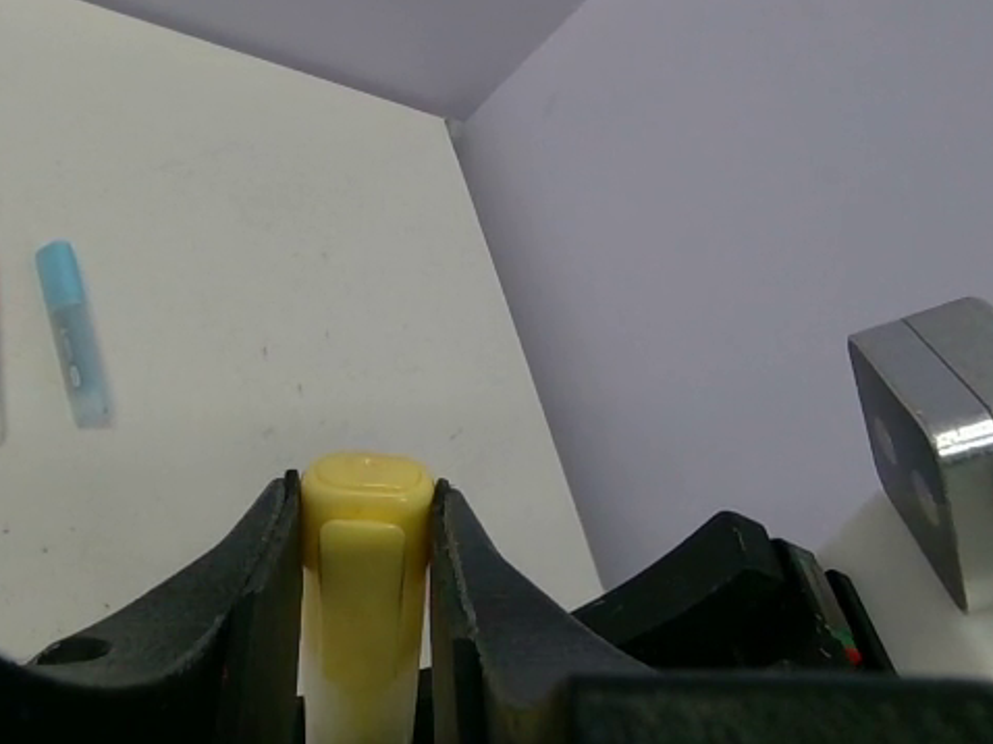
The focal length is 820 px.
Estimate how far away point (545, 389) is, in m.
0.811
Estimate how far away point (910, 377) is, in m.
0.137
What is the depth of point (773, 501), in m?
0.643
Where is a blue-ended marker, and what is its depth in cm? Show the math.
Position in the image: (57, 258)
Edges: (52, 242), (95, 426)
Span in the image = sqrt((95 - 52)^2 + (426 - 242)^2) = 189 px
True span: about 11.9 cm
Distance = focal length * true span / span in the image = 820 * 11.9 / 189 = 51.6 cm
